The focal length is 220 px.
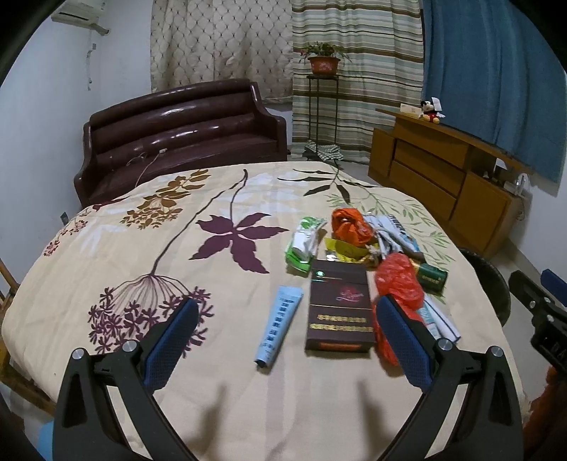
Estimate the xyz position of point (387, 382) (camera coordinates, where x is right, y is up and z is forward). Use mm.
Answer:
(80, -114, 132)

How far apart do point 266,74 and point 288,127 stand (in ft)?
2.328

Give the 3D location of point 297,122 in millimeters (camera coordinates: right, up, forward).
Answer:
(119, 1294, 2183)

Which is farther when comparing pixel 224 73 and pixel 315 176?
pixel 224 73

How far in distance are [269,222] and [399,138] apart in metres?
1.569

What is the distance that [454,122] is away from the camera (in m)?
1.216

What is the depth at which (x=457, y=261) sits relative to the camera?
0.229 m

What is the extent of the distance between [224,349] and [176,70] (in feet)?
8.637

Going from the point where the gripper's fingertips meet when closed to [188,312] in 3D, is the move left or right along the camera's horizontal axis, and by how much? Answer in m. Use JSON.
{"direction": "left", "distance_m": 0.049}

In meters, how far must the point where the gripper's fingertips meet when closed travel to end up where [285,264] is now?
0.111

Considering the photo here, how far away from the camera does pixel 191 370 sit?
14.2cm

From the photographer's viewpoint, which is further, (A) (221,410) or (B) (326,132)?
(B) (326,132)

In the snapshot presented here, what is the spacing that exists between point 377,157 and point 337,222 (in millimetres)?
1793

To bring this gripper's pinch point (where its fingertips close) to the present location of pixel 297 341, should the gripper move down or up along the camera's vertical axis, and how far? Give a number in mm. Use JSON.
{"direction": "down", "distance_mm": 52}

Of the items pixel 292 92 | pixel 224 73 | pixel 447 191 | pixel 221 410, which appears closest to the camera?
pixel 221 410

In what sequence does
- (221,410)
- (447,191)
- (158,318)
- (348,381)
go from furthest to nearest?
(447,191)
(158,318)
(348,381)
(221,410)

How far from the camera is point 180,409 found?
113 millimetres

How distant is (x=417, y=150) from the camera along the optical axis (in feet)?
4.104

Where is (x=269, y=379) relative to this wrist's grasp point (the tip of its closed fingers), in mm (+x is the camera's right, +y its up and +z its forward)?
(-13, -74, 11)

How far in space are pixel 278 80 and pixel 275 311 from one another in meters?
2.533

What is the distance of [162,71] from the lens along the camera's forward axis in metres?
1.508

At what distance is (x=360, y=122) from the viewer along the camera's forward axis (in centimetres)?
194.5

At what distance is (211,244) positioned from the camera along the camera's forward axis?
0.269 metres

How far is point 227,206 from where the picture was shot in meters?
0.345

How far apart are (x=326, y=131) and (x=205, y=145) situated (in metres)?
1.211

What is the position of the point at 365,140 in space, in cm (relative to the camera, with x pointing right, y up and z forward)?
(83.9, 104.4, 204.6)

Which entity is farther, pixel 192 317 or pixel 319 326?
pixel 319 326
